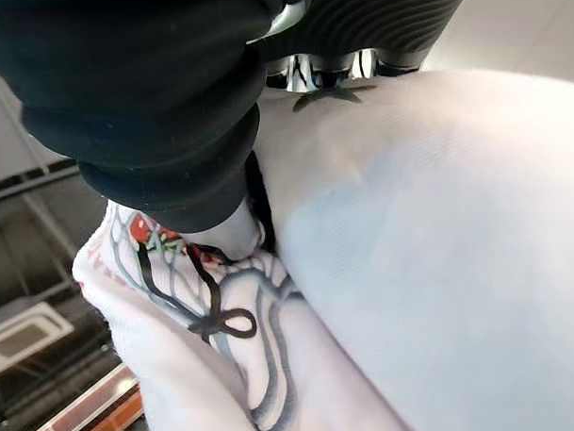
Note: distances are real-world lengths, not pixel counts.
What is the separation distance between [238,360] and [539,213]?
0.270 ft

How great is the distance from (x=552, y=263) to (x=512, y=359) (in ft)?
0.071

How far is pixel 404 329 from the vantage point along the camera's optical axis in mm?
75

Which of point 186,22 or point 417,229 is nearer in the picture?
point 186,22

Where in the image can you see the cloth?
(385,269)

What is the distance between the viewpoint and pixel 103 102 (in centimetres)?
4.7

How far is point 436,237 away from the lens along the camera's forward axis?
7.3 centimetres

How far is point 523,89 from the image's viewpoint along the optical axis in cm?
8.8

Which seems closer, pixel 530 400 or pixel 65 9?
pixel 65 9

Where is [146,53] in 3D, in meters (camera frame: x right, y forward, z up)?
(-0.020, 0.043, 0.023)

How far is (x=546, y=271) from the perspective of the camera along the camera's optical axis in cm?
6.2

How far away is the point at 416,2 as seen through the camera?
0.309ft

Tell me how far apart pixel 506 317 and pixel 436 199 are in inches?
1.15

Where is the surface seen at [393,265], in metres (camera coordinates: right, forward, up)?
(0.027, 0.077, -0.013)

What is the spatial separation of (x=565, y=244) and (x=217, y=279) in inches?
3.36

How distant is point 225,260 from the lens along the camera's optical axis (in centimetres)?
9.4

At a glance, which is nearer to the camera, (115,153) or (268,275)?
(115,153)

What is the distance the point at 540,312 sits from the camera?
0.062 meters
